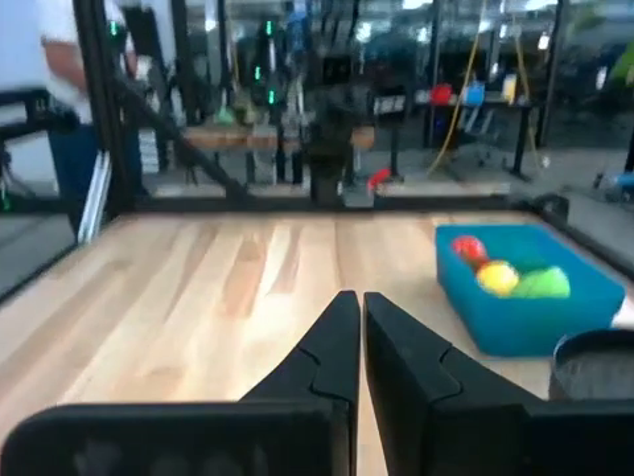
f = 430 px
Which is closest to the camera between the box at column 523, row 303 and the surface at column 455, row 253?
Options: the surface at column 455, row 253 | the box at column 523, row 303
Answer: the box at column 523, row 303
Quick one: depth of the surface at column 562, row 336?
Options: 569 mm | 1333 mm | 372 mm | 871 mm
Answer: 372 mm
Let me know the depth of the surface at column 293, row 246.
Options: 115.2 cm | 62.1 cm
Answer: 62.1 cm
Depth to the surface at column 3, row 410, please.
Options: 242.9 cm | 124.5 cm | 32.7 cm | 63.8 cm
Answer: 32.7 cm
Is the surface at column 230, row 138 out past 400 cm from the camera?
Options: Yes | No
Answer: No
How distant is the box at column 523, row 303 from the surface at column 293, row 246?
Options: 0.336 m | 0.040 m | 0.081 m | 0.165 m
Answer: 0.336 m
